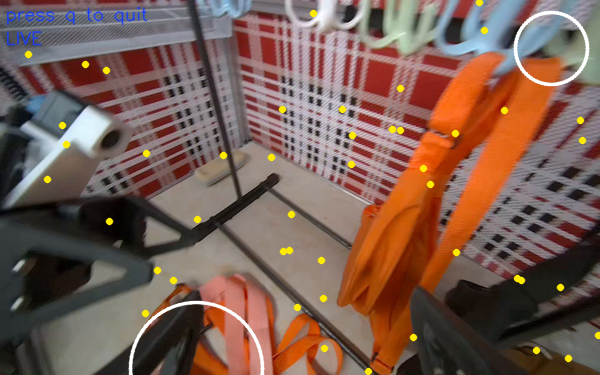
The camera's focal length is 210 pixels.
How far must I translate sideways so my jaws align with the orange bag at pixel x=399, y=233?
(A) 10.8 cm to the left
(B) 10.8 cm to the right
B
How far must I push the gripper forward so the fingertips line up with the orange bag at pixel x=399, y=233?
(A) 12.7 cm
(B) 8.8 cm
A
